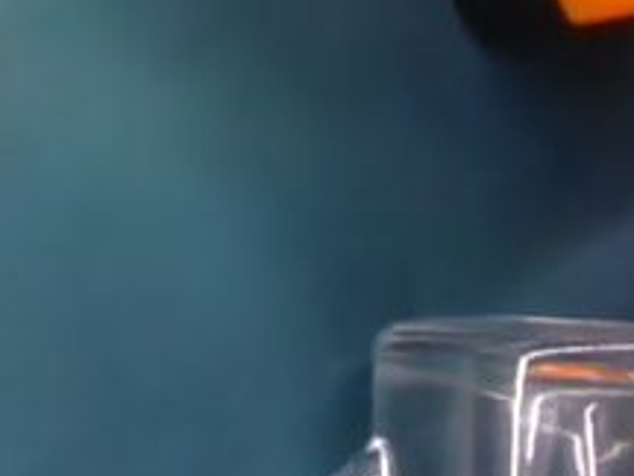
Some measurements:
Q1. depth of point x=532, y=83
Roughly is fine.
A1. It's about 31 cm away.

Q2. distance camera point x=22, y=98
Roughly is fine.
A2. 25 cm.

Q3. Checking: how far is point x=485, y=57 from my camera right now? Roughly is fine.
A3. About 30 cm.

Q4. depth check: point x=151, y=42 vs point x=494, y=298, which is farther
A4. Point x=494, y=298 is more distant.

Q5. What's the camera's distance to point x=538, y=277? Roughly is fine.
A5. I'd estimate 31 cm.

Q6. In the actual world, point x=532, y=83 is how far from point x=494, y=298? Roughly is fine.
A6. Around 5 cm, point to point.

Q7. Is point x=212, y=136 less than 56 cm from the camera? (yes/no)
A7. Yes

